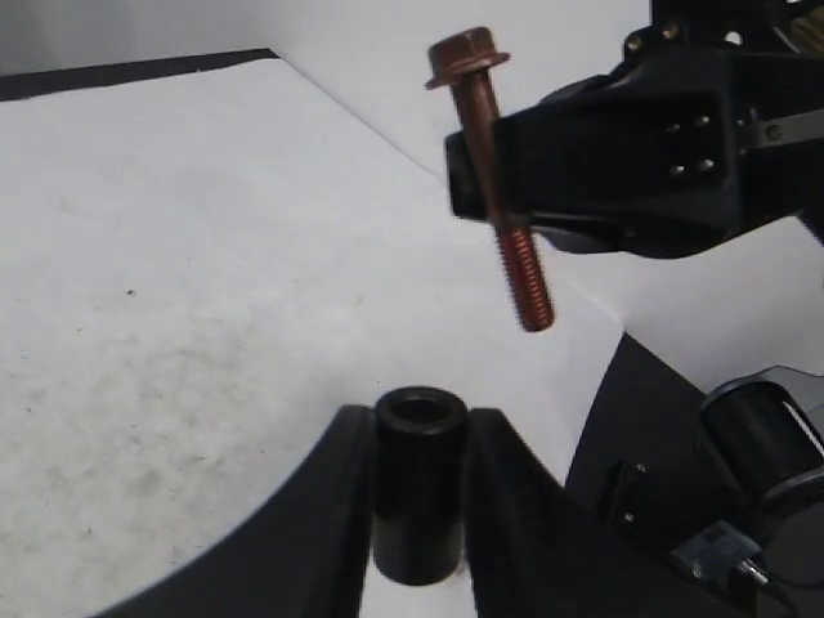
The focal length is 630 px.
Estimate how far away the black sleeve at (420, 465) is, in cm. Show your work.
Actual span ≈ 3.5 cm
Edges: (419, 585), (421, 387)
Span in pixels = √((421 − 419)² + (585 − 387)²) = 198 px
Depth = focal length × actual span ÷ span in pixels = 630 × 3.5 ÷ 198 = 11.1 cm
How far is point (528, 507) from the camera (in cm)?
8.1
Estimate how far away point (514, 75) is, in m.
0.742
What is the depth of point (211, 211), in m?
0.585
